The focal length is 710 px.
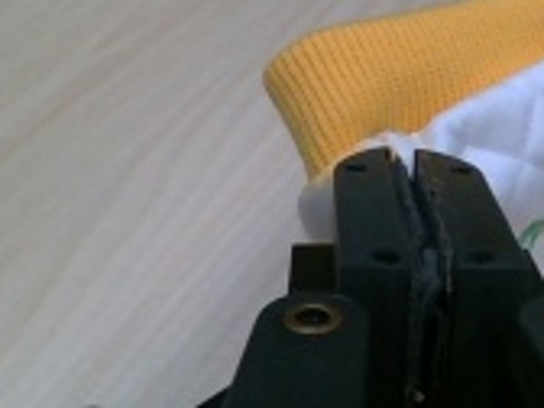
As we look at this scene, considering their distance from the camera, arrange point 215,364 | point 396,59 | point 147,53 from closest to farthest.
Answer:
1. point 396,59
2. point 215,364
3. point 147,53

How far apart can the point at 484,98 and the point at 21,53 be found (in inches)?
10.04

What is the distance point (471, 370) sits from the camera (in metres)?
0.08

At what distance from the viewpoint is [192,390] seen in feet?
0.74

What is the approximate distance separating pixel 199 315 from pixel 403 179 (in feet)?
0.49

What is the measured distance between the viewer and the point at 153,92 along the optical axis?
0.30 metres

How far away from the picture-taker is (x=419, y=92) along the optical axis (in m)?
0.12

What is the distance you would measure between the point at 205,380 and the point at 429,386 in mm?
153

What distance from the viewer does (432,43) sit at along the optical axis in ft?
0.39

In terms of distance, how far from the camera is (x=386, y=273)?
7.9 centimetres

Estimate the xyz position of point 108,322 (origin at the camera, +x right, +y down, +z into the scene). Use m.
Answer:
(-0.054, 0.039, 0.242)

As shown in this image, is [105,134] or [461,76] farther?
[105,134]

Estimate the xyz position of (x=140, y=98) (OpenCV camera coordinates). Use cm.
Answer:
(-5.4, -4.4, 29.9)

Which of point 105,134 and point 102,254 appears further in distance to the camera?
point 105,134

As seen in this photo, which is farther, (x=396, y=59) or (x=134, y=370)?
(x=134, y=370)

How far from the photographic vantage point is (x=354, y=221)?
8.8 cm

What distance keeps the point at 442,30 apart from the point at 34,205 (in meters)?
0.19

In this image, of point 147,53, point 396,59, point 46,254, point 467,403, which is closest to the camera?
point 467,403

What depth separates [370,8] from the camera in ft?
1.05

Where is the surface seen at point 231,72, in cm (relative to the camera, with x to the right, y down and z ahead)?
(-1.7, -5.6, 30.3)

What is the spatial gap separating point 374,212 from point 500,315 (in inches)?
0.83

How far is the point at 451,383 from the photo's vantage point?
80 millimetres

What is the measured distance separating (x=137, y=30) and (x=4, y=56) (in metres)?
0.06
